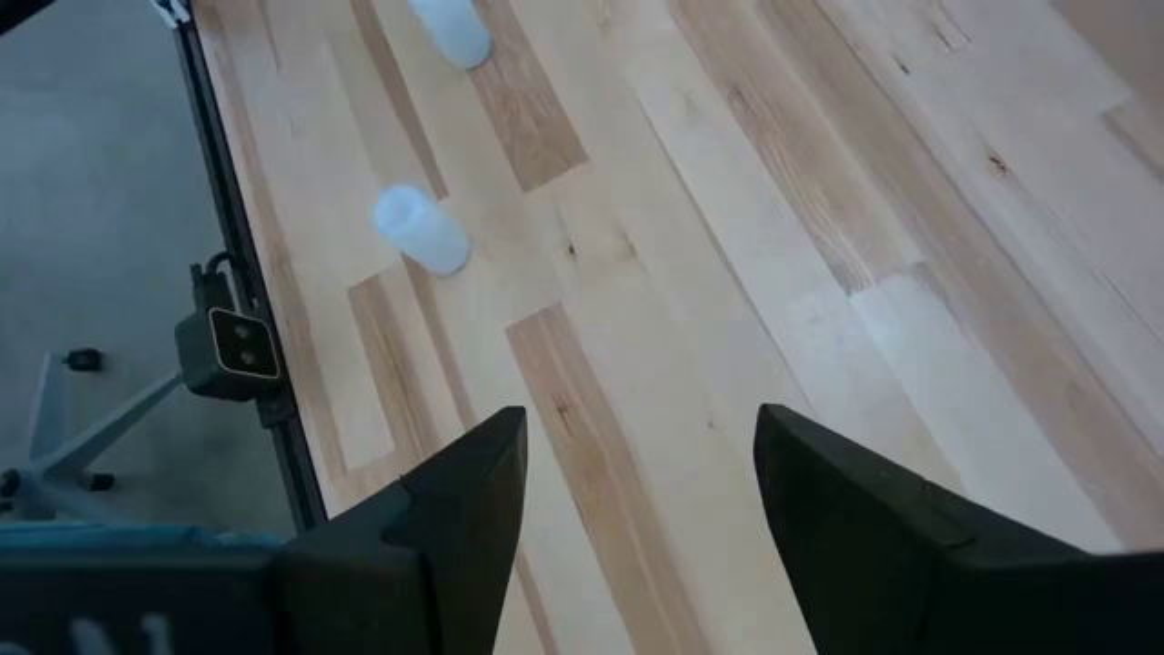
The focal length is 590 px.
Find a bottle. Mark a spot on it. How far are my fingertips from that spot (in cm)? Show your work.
Where the fingertips would meet: at (644, 432), depth ≈ 10.9 cm
Bottle: at (419, 226), depth ≈ 31.5 cm
Ahead = object depth − fingertip depth = 31.5 − 10.9 = 20.6 cm
Right of the fingertips ≈ -10.0 cm
Down from the fingertips ≈ -7.5 cm
Straight-line distance = √(ahead² + right² + down²) = √(20.6² + (-10.0)² + (-7.5)²) = 24.1 cm
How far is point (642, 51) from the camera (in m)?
0.373
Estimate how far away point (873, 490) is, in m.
0.070
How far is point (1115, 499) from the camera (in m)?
0.258
